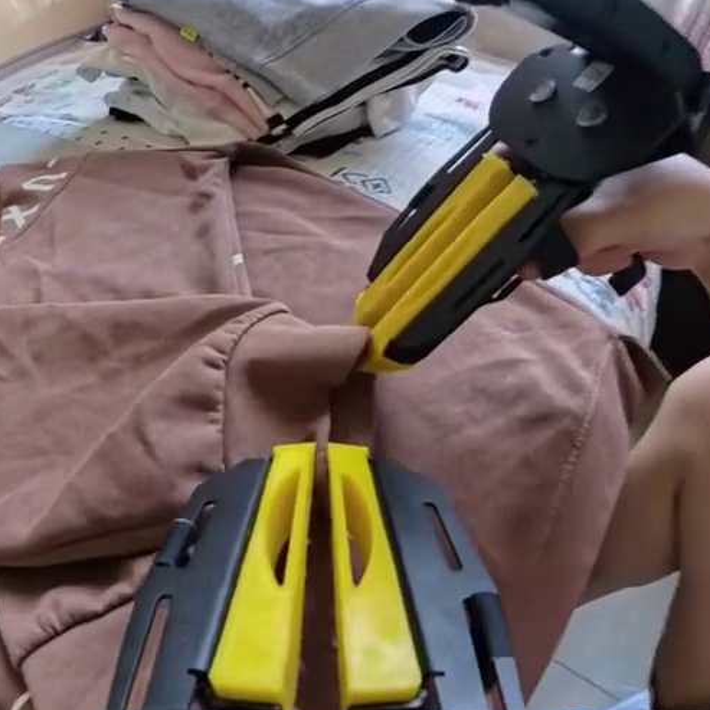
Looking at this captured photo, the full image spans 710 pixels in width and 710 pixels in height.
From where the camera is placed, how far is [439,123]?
0.573 metres

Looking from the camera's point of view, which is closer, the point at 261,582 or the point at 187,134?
the point at 261,582

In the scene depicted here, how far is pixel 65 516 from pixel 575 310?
356 millimetres

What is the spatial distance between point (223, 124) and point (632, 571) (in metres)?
0.641

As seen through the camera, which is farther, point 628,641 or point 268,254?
point 628,641

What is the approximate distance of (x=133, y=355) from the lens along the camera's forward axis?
221 mm

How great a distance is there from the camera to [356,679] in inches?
2.05

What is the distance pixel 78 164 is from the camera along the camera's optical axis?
0.370 m

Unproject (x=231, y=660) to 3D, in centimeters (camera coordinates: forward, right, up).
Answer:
(5.3, -2.1, -5.1)

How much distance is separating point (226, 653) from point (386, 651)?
0.029 metres

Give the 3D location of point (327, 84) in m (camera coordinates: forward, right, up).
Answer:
(0.405, -0.024, 0.305)

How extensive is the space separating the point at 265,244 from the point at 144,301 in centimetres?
10.4

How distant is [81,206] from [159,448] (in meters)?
0.312

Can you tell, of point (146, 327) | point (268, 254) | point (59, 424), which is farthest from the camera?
point (268, 254)

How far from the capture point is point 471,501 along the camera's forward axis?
0.621 ft

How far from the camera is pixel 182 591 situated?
0.064 meters

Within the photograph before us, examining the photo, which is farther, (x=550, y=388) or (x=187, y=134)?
(x=187, y=134)

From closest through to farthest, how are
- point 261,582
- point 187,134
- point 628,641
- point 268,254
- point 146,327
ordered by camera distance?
point 261,582
point 146,327
point 268,254
point 187,134
point 628,641

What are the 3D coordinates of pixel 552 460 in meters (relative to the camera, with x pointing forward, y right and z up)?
(0.210, 0.114, -0.055)

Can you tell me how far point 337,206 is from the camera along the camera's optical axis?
34.6cm

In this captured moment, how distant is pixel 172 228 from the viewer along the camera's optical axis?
1.008 ft

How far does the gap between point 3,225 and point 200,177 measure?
21.4cm

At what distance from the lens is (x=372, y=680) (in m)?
0.052
